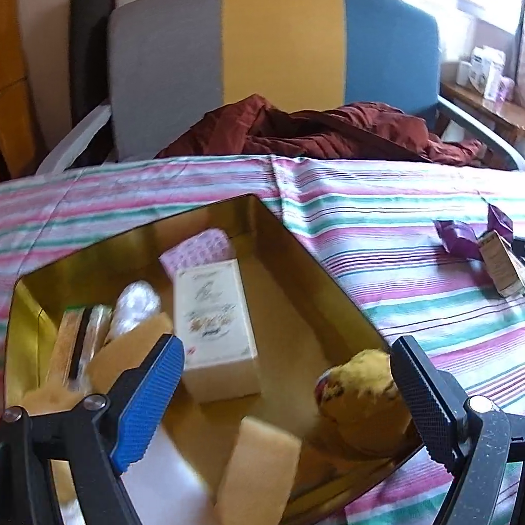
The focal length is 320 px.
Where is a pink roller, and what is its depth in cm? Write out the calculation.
Position in the image: (198, 249)
Edge pixels: (162, 265), (229, 240)
Apparent size = √((229 − 162)² + (265 − 240)²) = 72 px
True size ≈ 6.9 cm
Depth = focal length × true size / apparent size = 320 × 6.9 / 72 = 30.7 cm
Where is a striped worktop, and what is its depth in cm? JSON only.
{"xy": [442, 334], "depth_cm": 26.6}
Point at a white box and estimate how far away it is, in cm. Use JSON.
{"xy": [214, 308], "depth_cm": 21.8}
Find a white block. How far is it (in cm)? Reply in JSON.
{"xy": [170, 487], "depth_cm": 14.6}
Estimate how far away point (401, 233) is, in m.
0.37
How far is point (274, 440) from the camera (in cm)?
14.2
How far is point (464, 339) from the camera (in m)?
0.26
